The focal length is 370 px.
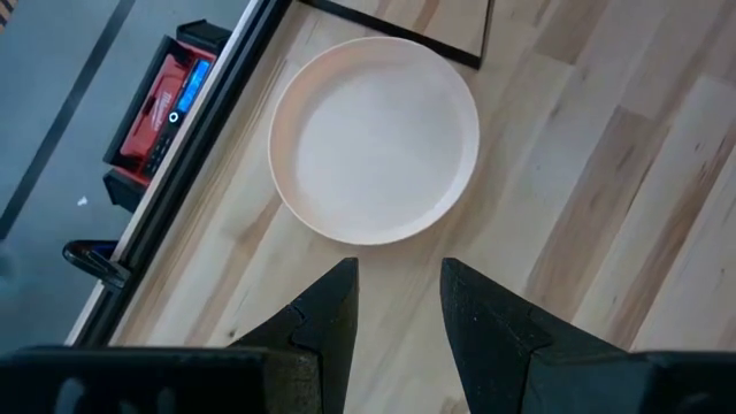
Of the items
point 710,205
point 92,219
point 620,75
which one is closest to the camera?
point 710,205

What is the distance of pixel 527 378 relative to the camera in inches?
2.39

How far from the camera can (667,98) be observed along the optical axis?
301mm

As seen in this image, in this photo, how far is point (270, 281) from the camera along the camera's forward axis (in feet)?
1.137

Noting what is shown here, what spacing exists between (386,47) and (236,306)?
28.0cm

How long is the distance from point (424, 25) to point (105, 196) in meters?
1.521

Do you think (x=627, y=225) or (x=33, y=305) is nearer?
(x=627, y=225)

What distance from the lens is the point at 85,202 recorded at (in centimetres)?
143.6

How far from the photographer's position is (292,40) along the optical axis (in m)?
0.373

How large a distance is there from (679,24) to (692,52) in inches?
1.04

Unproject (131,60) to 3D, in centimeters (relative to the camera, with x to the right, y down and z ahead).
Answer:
(-96.3, -60.4, 148.7)

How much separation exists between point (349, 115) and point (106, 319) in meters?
0.311

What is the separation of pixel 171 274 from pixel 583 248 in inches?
14.82

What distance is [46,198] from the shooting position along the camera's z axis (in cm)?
147.6

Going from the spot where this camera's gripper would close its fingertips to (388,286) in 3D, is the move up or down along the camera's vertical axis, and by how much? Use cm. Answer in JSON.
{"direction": "down", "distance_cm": 4.8}

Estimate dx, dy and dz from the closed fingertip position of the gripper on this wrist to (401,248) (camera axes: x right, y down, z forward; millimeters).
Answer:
(18, 15, 218)

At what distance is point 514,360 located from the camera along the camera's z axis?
0.211ft

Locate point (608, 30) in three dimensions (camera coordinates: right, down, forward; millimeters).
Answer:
(205, -154, 316)

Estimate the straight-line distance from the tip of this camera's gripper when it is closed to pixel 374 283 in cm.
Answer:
22.3

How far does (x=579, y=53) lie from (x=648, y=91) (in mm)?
63

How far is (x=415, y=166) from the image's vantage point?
0.332 m

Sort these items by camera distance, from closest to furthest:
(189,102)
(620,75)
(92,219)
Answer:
(620,75) → (189,102) → (92,219)

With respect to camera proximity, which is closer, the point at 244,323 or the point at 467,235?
the point at 467,235

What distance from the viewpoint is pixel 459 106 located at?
1.067 ft

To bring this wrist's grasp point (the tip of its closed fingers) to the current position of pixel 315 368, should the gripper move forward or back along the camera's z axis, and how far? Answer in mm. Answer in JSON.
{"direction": "back", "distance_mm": 57}

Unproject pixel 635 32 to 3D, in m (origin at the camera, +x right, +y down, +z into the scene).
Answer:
(0.224, -0.150, 0.312)

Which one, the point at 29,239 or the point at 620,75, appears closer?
the point at 620,75
